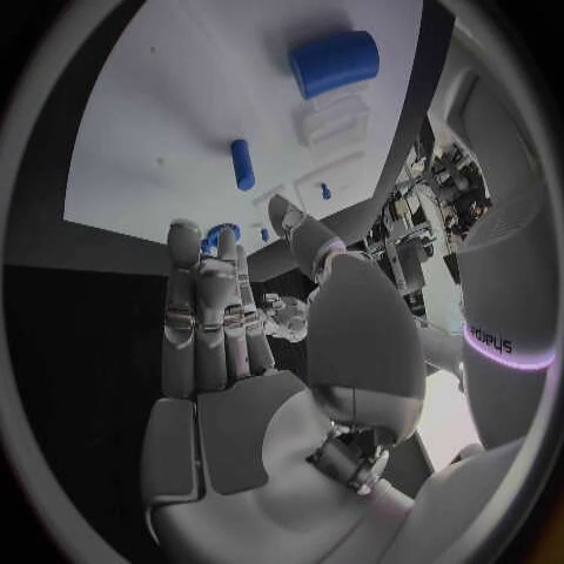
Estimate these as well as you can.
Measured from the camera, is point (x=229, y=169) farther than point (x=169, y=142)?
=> yes
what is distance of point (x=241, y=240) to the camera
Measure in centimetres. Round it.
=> about 34 cm
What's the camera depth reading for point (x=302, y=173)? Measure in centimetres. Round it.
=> about 20 cm
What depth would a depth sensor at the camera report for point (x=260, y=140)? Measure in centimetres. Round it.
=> about 14 cm
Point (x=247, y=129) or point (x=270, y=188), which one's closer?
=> point (x=247, y=129)
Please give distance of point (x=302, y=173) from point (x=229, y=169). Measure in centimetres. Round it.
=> about 10 cm
